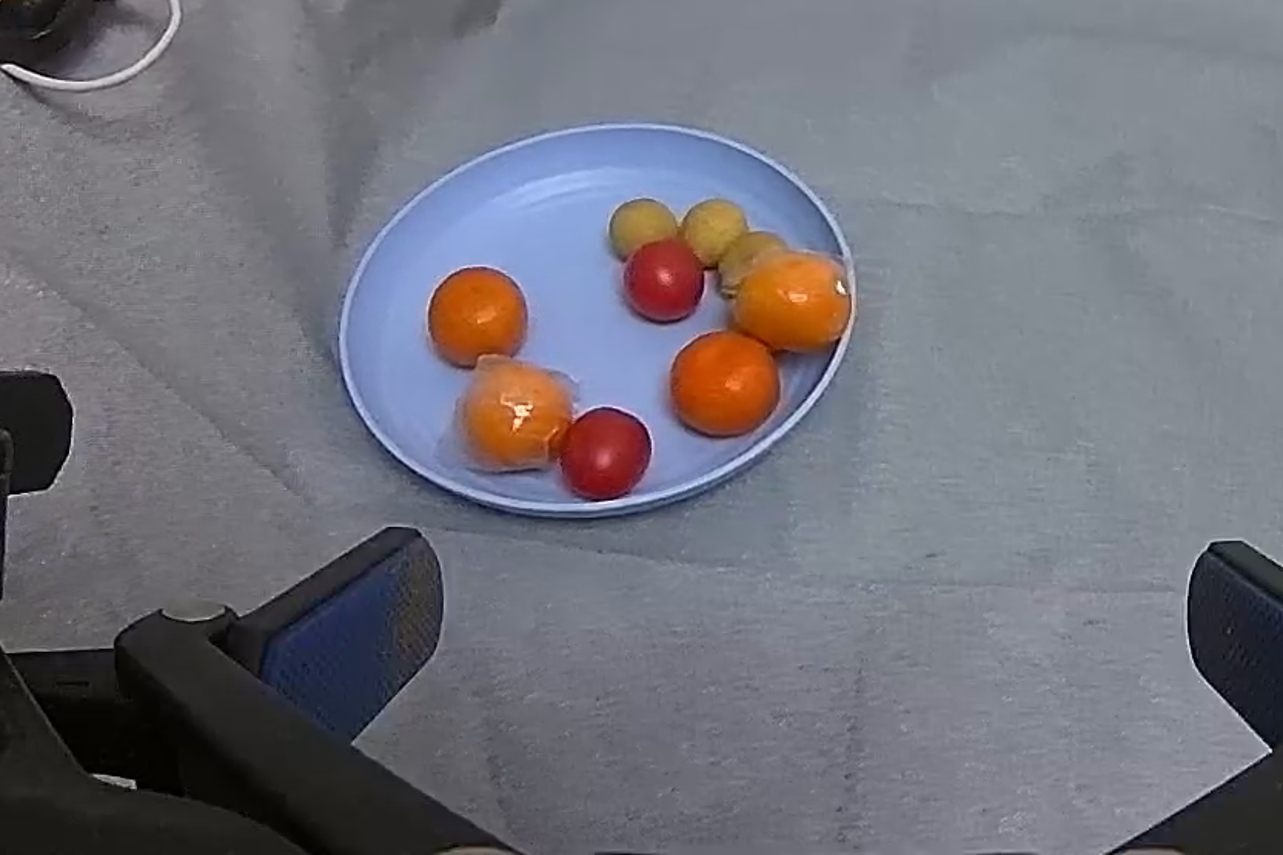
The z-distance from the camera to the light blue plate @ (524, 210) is 48.7cm.
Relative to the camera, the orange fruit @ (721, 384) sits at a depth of 40.0cm.
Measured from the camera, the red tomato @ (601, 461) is 38.0cm away.
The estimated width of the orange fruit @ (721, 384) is 3.9cm.
